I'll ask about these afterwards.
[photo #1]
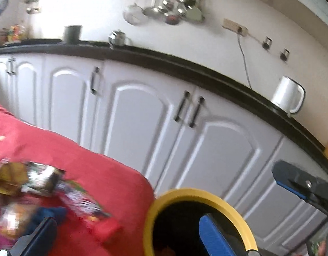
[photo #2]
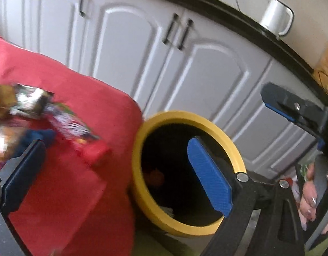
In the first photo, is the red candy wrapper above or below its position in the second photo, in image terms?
below
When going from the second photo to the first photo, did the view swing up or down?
up
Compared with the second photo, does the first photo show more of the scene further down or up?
up
